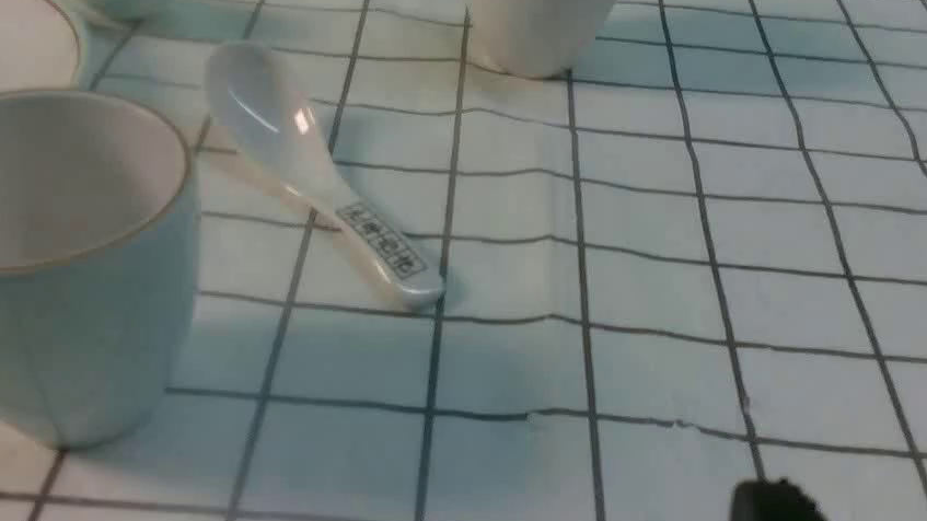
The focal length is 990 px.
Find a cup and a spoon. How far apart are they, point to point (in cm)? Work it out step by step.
Cup: at (25, 201), depth ≈ 26.6 cm
Spoon: at (258, 106), depth ≈ 36.6 cm
Difference in the image plane ≈ 5.8 cm
Depth difference = 36.6 − 26.6 = 10.0 cm
Straight-line distance = √(difference in the image plane² + depth difference²) = √(5.8² + 10.0²) = 11.6 cm
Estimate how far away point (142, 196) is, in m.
0.27
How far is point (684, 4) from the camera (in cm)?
50.0
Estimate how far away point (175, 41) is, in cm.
42.9
